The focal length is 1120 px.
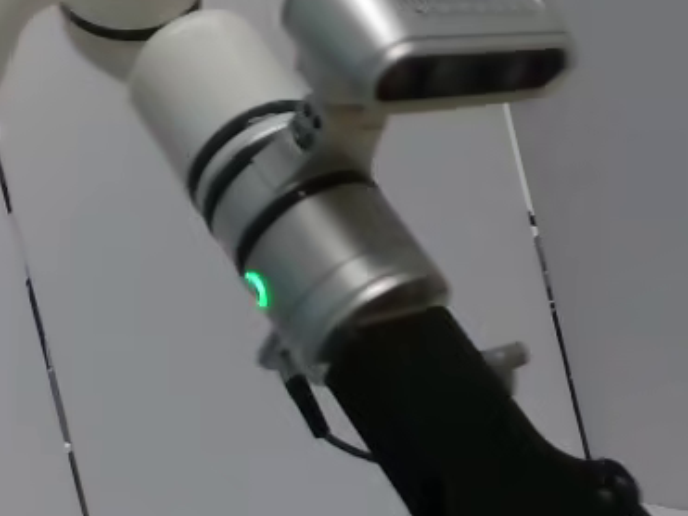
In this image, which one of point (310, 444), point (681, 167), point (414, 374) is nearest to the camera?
point (414, 374)

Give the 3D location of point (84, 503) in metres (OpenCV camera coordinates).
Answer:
(-0.191, 0.181, 0.829)

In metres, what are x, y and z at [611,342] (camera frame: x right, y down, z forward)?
(0.213, 0.067, 0.887)

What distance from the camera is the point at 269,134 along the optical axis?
0.404 metres

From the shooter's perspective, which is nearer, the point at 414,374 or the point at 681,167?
the point at 414,374

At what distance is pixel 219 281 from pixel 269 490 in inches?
6.63

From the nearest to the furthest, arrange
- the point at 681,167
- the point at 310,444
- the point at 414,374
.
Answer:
the point at 414,374 < the point at 681,167 < the point at 310,444

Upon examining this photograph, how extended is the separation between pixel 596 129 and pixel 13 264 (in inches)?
17.34

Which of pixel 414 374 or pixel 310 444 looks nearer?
pixel 414 374

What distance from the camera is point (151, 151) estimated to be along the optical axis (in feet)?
2.817

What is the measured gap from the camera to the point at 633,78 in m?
0.795

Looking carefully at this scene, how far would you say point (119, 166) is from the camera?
0.851 m

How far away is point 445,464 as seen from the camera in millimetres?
352

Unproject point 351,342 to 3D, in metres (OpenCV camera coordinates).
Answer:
(0.002, 0.028, 0.377)

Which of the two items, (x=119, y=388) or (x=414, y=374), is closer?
(x=414, y=374)

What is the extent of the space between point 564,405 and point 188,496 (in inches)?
12.91

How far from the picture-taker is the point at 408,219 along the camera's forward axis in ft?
3.014

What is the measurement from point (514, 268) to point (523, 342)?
0.064m

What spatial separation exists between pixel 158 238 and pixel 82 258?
5.8cm

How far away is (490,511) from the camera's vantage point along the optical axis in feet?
1.132

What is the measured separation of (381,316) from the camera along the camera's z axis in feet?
1.228

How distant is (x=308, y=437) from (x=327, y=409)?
2.7 centimetres

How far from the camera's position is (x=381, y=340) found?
375 mm
